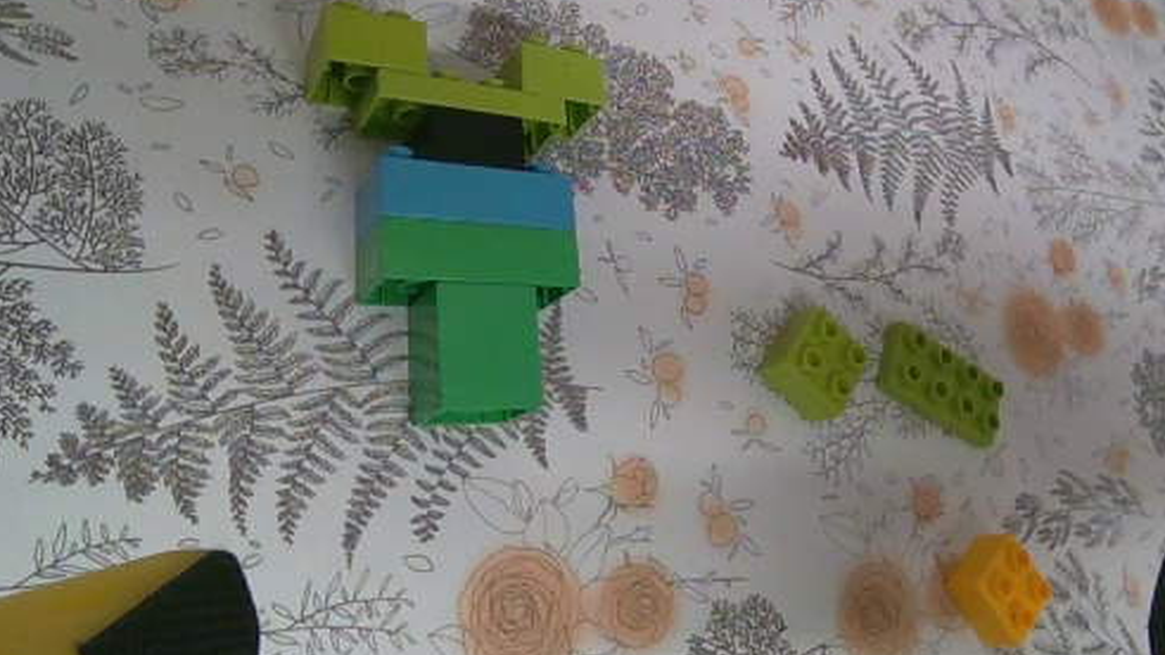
Question: If the camera had to face the orange brick seen at column 997, row 587 squarely, which way would it rotate, left or right?
Answer: Right

Question: From the camera's view, can you rule out the green brick seen at column 940, row 383 being to the right of the toy bricks?
Answer: No

Question: If paper is unrolled rightward across the image from beyond both, which of the toy bricks or the lime brick seen at column 815, row 364 vanishes under it first?
Answer: The toy bricks

Question: Suppose the camera were aimed squarely at the lime brick seen at column 815, row 364. Which way, left or right, should it pan to center the orange brick seen at column 997, row 587?
Answer: Right

